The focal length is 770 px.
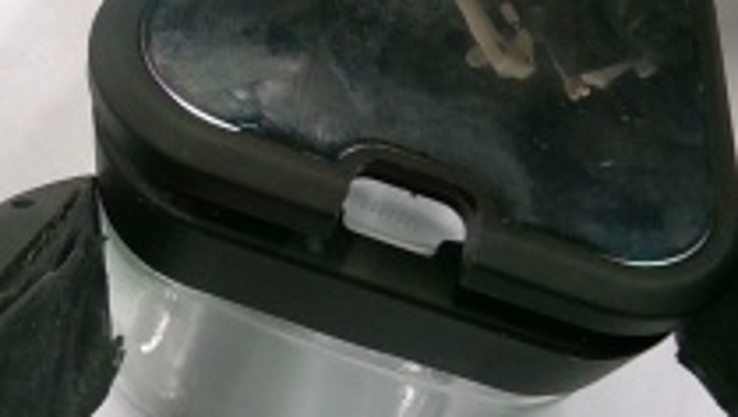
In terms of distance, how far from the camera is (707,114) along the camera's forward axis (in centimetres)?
8.9

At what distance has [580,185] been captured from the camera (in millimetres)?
86

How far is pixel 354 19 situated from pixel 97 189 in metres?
0.036

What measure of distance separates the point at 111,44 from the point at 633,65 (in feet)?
0.193

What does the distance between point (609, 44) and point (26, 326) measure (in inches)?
2.82

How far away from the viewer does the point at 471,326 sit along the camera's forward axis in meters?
0.078

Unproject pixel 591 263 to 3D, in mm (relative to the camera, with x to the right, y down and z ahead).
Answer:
(22, 6, 79)

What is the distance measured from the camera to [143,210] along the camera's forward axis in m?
0.078

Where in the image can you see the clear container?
(277, 386)

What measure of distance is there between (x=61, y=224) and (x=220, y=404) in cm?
7.1

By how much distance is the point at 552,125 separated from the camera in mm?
84

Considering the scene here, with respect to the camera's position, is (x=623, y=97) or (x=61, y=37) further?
(x=61, y=37)

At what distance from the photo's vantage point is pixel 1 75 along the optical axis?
0.179 m

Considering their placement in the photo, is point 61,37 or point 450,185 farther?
point 61,37

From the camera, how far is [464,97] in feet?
0.270

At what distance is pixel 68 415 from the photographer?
0.082m

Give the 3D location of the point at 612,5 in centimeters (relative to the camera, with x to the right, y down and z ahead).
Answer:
(3.0, -2.5, 9.7)

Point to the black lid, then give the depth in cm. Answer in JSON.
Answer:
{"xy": [432, 15], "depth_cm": 8.8}
